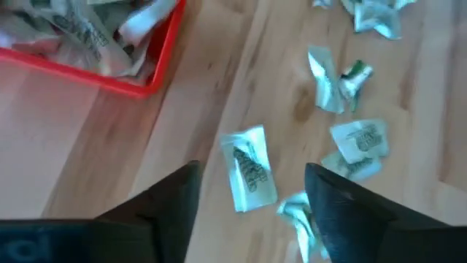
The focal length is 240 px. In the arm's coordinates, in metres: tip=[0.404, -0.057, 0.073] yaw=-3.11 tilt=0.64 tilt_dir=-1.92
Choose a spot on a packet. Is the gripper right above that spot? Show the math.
Packet: pixel (242, 145)
Where the gripper would land: (223, 182)
Gap right in the picture ≈ 0.013 m
Gap up in the picture ≈ 0.028 m
Picture right, in the arm's axes = (cos(yaw), sin(yaw)) = (cos(-3.11), sin(-3.11)) = (-1.000, -0.032)
Picture up, in the arm's axes = (-sin(yaw), cos(yaw)) = (0.032, -1.000)
Move = gap right * picture right + gap up * picture up = 0.013 * (-1.000, -0.032) + 0.028 * (0.032, -1.000) = (-0.012, -0.028) m
Target = tip + move = (0.404, -0.057) + (-0.012, -0.028) = (0.392, -0.085) m
Distance to move = sqrt((-0.012)^2 + (-0.028)^2) = 0.030 m
Lined up (within 0.02 m)? 0.030 >= 0.02, so no
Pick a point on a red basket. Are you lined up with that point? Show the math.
Red basket: pixel (75, 73)
Where the gripper would land: (223, 182)
Gap right in the picture ≈ -0.101 m
Gap up in the picture ≈ 0.065 m
Picture right, in the arm's axes = (cos(yaw), sin(yaw)) = (cos(-3.11), sin(-3.11)) = (-1.000, -0.032)
Picture up, in the arm's axes = (-sin(yaw), cos(yaw)) = (0.032, -1.000)
Move = gap right * picture right + gap up * picture up = -0.101 * (-1.000, -0.032) + 0.065 * (0.032, -1.000) = (0.103, -0.062) m
Target = tip + move = (0.404, -0.057) + (0.103, -0.062) = (0.507, -0.119) m
Distance to move = sqrt(0.103^2 + (-0.062)^2) = 0.120 m
Lined up (within 0.02 m)? 0.120 >= 0.02, so no
